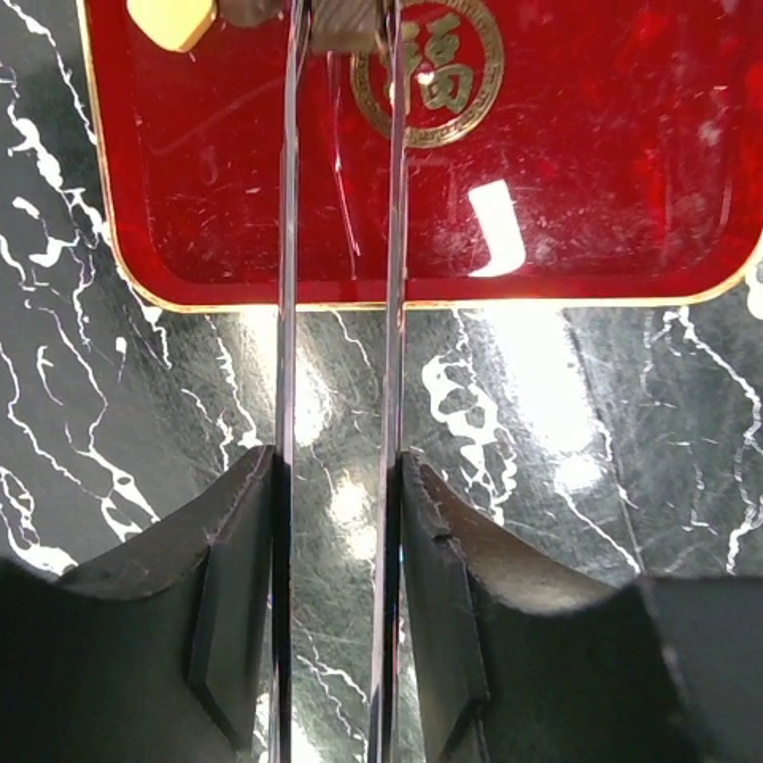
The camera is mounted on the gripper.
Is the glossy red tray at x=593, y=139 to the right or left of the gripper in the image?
Right
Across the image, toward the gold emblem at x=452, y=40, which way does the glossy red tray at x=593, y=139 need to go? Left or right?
Left
